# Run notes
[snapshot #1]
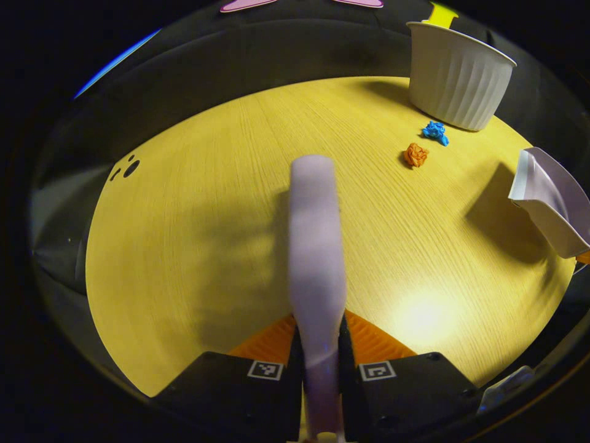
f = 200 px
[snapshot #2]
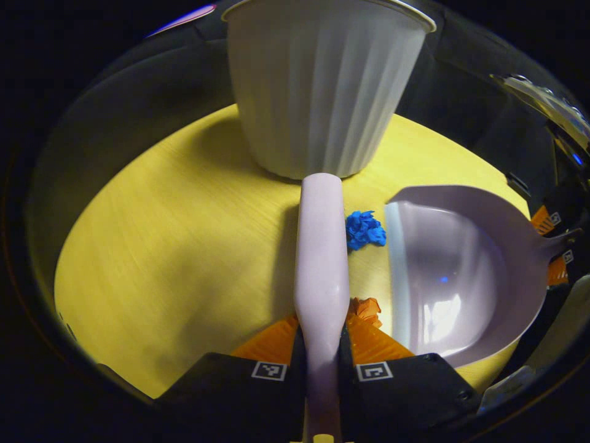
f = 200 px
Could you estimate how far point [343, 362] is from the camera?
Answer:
Roughly 74 millimetres from the viewpoint.
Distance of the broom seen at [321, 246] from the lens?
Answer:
125 millimetres or so.
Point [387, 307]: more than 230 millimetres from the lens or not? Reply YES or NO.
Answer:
NO
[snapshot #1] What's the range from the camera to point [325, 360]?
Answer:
Point [325, 360] sits about 87 millimetres away.
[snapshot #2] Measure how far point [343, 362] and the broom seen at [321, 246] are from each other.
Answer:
Roughly 82 millimetres.
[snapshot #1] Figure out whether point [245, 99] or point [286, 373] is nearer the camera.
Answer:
It's point [286, 373].
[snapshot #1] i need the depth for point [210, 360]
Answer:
Maybe 66 millimetres.
